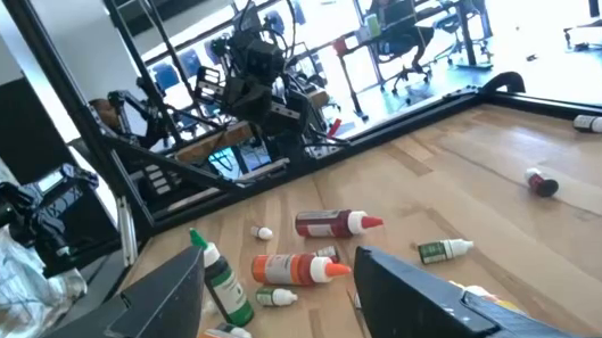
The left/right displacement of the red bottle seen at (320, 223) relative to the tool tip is 0.077 meters right.
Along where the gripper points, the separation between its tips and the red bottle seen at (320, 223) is 0.345 meters.
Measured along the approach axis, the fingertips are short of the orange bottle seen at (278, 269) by 0.272 meters.
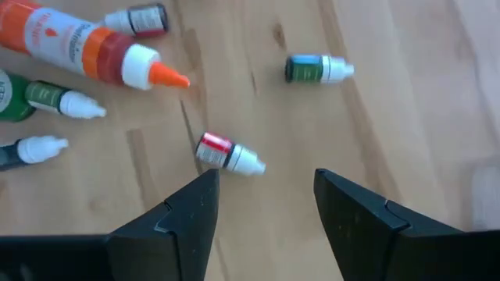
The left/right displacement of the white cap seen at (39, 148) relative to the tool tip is 0.149 meters left.
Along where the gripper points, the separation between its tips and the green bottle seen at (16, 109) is 0.068 meters.
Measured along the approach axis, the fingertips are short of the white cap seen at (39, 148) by 0.058 meters.
